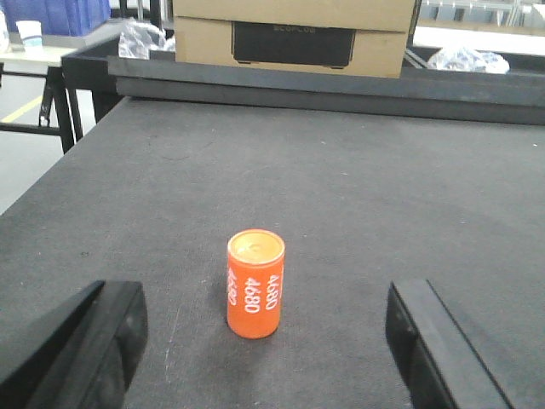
- deeper of the orange can located at 254,284 and point 107,391: orange can located at 254,284
- deeper of point 148,77 and point 280,158: point 148,77
- deeper of point 94,17 and point 386,57: point 94,17
